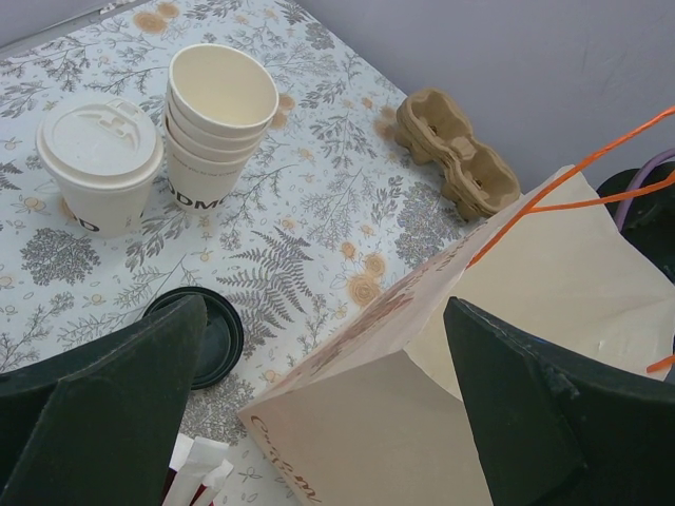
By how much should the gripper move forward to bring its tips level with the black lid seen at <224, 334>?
About 11.2 centimeters.

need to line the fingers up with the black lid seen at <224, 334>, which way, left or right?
Going by the photo, left.

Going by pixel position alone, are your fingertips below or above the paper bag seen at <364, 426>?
The fingertips appear above the paper bag seen at <364, 426> in the camera image.

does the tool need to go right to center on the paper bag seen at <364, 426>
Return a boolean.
True

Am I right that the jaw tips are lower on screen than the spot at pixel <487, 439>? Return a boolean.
False.

